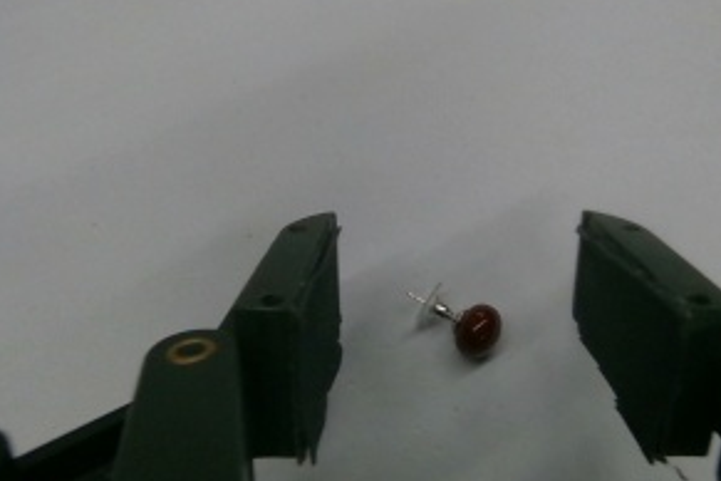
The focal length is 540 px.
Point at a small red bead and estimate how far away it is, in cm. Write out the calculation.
Pixel: (476, 328)
Edge pixels: (460, 348), (497, 312)
Span in the image = √((497 − 460)² + (348 − 312)²) = 52 px
True span ≈ 1.1 cm
Depth = focal length × true span / span in the image = 540 × 1.1 / 52 = 11.4 cm
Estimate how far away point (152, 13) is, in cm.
15.9
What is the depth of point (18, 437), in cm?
11.0
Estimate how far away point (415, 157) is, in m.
0.14
